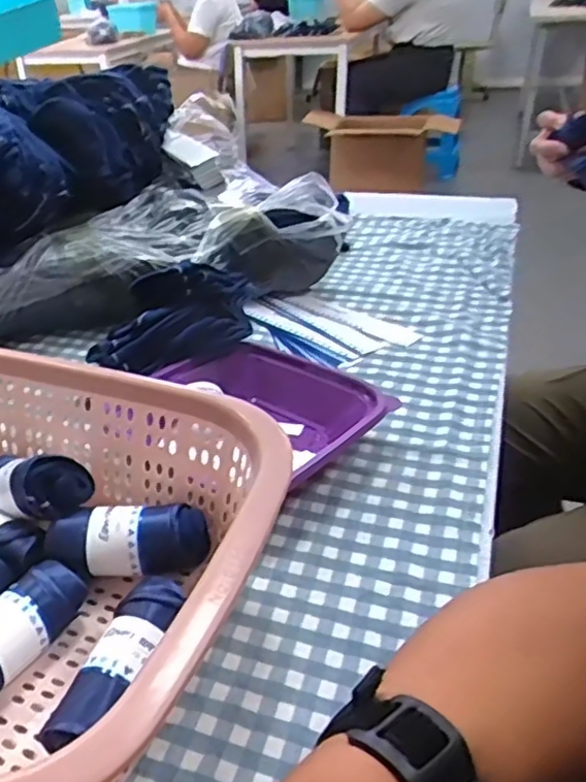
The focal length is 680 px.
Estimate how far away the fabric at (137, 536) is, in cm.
42.5
